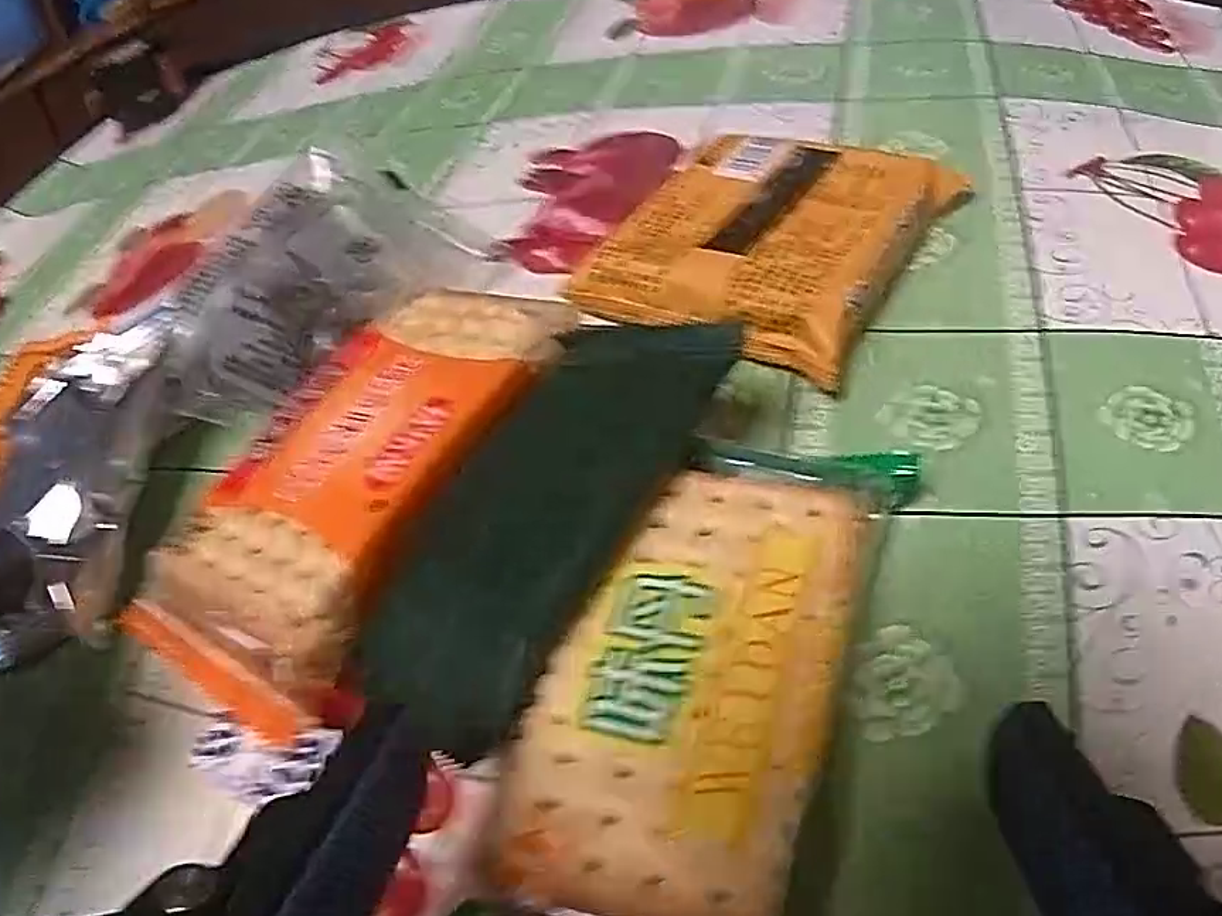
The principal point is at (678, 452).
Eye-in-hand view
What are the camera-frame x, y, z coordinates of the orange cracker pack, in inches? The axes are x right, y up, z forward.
(-2.8, 0.0, 6.7)
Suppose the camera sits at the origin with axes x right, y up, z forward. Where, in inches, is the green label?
(-0.3, -1.1, 5.4)
